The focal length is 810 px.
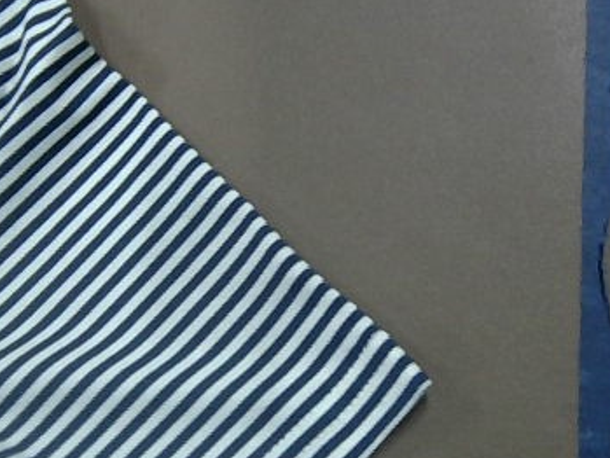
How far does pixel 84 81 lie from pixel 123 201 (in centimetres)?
4.0

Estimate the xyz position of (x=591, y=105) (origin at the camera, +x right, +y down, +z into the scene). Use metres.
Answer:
(0.082, -0.035, 0.224)

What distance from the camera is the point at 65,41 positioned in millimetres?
257

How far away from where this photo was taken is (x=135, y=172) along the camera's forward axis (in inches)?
10.05

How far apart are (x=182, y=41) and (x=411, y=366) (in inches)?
4.88

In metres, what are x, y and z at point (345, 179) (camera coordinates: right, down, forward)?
(0.012, -0.015, 0.241)

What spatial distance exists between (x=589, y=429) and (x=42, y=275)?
0.166 m

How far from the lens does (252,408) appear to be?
238 millimetres

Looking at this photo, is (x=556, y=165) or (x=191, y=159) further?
(x=191, y=159)

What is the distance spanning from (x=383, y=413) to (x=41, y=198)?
0.123 m

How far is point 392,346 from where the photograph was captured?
0.752 feet

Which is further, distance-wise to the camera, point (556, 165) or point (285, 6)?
point (285, 6)

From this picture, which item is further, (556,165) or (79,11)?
(79,11)

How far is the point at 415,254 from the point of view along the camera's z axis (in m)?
0.233

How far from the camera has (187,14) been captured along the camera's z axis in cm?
26.0

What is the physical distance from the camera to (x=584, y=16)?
228 mm

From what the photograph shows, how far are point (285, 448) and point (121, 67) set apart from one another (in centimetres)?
12.9

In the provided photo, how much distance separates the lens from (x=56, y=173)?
0.259 metres

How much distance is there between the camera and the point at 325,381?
23.4cm

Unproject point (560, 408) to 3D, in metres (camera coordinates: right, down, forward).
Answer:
(0.070, 0.049, 0.217)

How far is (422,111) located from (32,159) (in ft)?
0.395
